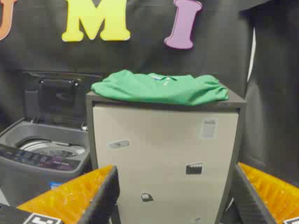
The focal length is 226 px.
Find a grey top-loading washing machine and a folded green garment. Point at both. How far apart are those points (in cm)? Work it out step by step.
Grey top-loading washing machine: pixel (38, 160), depth ≈ 56.1 cm
Folded green garment: pixel (160, 87), depth ≈ 57.0 cm
Offset across the image ≈ 47.6 cm
Depth offset = 57.0 − 56.1 = 0.9 cm
Straight-line distance = √(offset across the image² + depth offset²) = √(47.6² + 0.9²) = 47.6 cm
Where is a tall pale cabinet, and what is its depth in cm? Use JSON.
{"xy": [163, 176], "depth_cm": 55.7}
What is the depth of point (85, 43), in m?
1.059
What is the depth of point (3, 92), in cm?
103.2
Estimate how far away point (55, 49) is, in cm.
104.2
